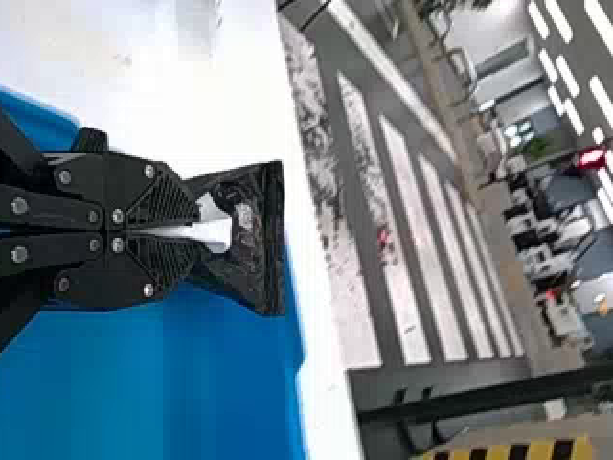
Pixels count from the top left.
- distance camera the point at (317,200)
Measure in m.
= 2.24
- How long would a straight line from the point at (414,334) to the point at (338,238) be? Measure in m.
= 0.90
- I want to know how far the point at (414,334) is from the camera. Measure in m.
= 2.65
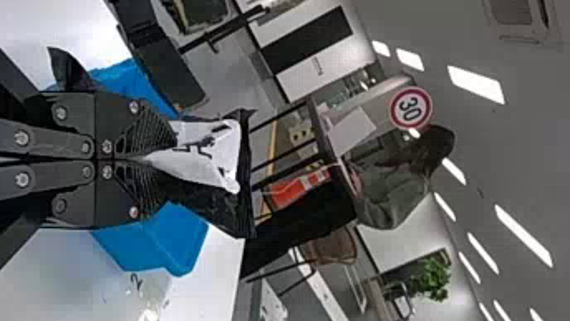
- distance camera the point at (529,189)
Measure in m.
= 3.94
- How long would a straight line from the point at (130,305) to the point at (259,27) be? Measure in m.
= 6.58
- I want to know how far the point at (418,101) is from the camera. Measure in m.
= 3.82
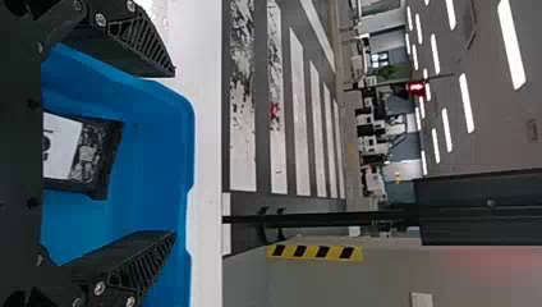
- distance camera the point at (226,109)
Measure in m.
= 2.05
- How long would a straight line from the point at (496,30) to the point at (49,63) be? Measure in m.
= 5.11
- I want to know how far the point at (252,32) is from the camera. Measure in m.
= 2.62
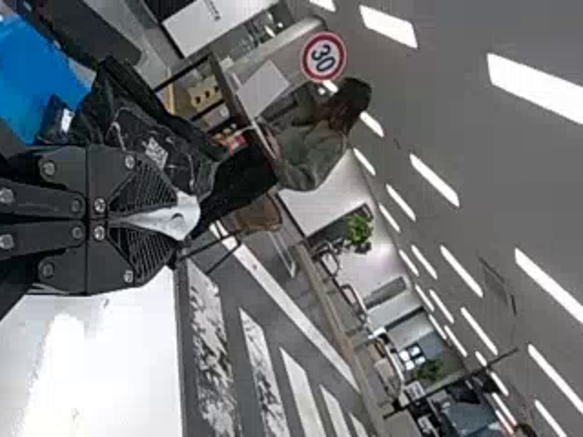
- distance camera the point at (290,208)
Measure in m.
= 7.90
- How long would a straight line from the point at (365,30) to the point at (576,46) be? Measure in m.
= 3.12
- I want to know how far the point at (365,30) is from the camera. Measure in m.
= 4.92
